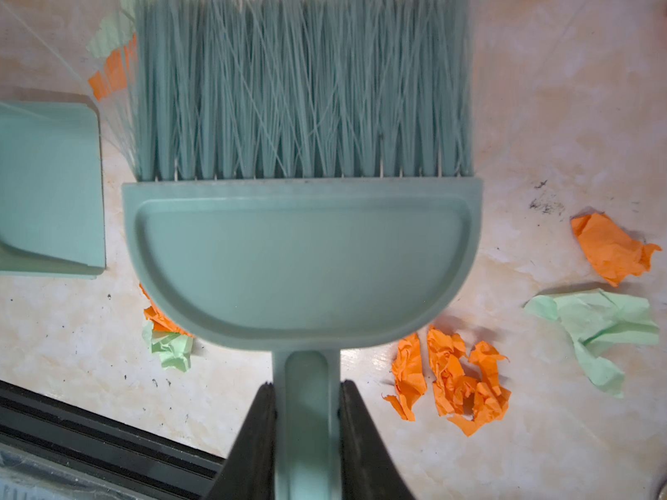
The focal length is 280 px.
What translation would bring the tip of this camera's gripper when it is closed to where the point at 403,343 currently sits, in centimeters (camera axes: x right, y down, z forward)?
(6.8, 2.6, 14.9)

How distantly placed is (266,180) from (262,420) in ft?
0.216

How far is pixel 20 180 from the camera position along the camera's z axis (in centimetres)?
23.6

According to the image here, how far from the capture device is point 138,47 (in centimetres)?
8.7

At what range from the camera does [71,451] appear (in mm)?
275

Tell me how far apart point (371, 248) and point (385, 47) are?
6.3cm

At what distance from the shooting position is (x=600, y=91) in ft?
0.749

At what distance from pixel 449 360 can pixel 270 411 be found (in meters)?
0.199

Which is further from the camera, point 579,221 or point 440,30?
point 579,221

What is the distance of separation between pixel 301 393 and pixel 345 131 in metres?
0.081

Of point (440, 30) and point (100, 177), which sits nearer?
point (440, 30)

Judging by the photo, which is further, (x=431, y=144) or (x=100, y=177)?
(x=100, y=177)

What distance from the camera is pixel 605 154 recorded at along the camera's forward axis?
9.25 inches

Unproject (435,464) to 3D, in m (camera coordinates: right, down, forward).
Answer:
(0.091, 0.182, 0.274)

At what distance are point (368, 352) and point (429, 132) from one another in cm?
20.4

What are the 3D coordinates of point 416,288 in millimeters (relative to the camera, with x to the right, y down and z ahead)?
(27, 12, 96)

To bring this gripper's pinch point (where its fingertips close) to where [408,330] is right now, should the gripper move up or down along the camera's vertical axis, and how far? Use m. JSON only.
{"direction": "up", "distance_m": 0.022}

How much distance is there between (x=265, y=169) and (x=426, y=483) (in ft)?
1.022

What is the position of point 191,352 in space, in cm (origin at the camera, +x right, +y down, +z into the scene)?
(-13.6, 9.1, 26.0)

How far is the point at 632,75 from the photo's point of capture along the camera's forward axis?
0.227 metres

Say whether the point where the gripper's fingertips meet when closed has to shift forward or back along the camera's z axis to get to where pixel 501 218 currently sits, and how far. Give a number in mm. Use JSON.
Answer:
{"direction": "forward", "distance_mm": 146}

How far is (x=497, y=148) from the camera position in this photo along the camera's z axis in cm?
23.4

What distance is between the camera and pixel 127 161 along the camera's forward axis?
0.766 feet

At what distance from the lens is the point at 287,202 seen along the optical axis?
0.091 metres

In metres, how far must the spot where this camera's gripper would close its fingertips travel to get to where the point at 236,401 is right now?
0.210
